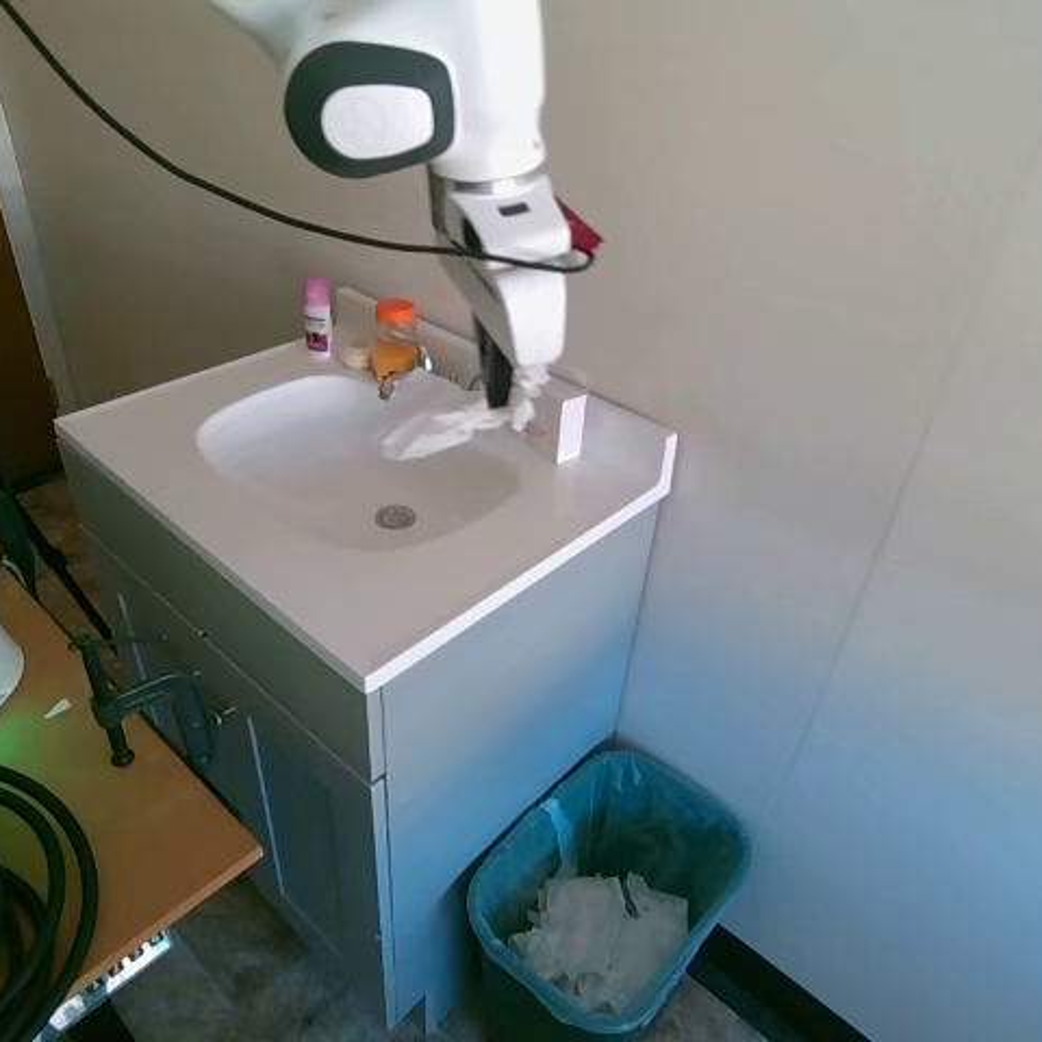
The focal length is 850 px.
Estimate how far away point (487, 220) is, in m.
0.589
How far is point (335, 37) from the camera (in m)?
0.525
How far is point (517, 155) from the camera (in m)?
0.589
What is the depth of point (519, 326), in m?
0.610
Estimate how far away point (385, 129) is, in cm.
54.6
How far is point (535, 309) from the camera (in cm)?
60.6
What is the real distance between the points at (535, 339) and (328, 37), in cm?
23.3
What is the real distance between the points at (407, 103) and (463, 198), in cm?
8.1
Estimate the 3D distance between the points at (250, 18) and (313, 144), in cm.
13.2
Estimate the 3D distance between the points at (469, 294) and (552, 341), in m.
0.111
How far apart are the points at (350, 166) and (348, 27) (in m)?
0.080
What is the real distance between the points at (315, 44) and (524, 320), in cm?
21.7
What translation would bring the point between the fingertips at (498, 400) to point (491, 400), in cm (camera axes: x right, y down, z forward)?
-0.6, 0.2, -1.3
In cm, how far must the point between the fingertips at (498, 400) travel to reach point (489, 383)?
3.0
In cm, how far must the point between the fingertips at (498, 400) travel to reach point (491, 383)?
3.2
